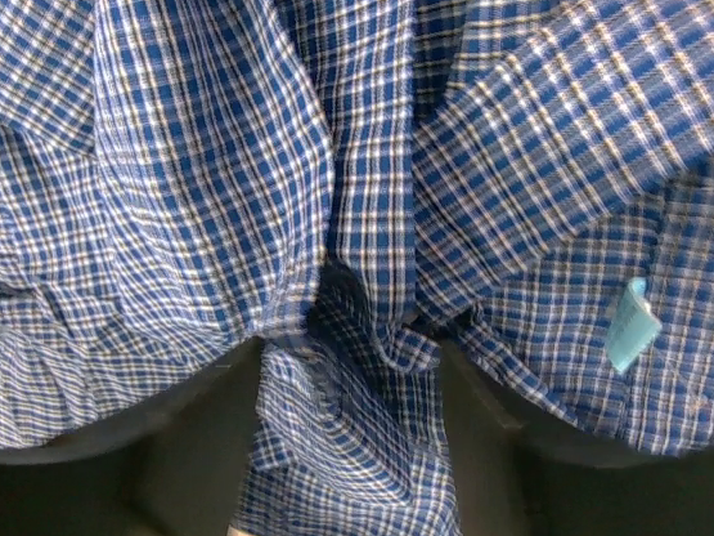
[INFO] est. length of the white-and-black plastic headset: No white-and-black plastic headset in view.
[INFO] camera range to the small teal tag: 143 millimeters.
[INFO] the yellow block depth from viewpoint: No yellow block visible.
